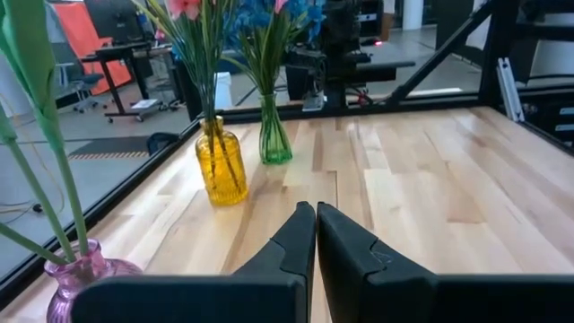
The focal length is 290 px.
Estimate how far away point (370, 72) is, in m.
0.99
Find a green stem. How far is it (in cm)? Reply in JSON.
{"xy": [60, 153], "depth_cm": 15.4}
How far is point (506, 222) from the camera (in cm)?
33.8
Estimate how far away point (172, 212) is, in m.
0.44
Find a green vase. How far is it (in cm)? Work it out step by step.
Pixel: (275, 153)
Endpoints: (261, 96), (278, 163)
Apparent size = √((278 - 261)² + (163 - 96)²) = 69 px
Actual size ≈ 12.7 cm
Distance from the camera = focal length × actual size / apparent size = 290 × 12.7 / 69 = 53.4 cm
